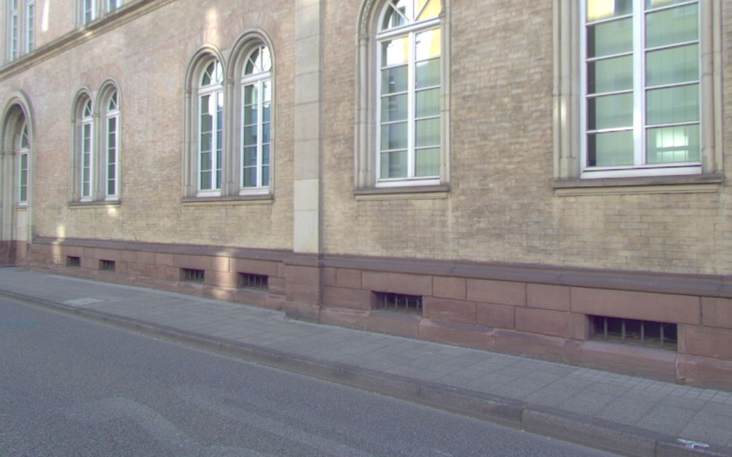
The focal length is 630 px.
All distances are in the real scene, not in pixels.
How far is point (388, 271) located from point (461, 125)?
6.46 ft

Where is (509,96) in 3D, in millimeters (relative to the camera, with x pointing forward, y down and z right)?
(6843, -1406, 1571)

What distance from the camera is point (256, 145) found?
1131 cm

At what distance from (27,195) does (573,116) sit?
17.6 m

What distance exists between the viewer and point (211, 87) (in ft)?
38.3

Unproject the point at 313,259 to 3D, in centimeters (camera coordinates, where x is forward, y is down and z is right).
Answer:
(881, 42, -74)

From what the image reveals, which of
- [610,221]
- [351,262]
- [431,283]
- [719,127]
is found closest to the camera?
[719,127]

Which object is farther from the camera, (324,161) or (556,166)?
(324,161)

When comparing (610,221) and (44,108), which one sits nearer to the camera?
(610,221)

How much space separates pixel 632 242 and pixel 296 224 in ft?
15.3

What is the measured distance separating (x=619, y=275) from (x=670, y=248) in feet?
1.68

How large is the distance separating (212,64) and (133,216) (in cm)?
374

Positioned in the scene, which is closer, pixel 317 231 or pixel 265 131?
pixel 317 231

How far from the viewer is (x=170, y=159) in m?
12.3

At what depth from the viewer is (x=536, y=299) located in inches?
259

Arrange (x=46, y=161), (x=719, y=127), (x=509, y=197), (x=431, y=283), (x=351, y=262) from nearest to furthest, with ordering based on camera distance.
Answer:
(x=719, y=127), (x=509, y=197), (x=431, y=283), (x=351, y=262), (x=46, y=161)

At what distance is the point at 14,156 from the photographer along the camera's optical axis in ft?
63.3

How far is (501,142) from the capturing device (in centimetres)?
688

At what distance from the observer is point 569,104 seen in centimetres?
639

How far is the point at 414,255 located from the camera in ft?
25.4

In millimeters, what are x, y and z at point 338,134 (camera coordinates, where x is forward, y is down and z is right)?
(8647, -1266, -391)

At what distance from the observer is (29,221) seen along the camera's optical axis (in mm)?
17185

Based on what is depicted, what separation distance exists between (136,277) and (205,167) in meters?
2.88
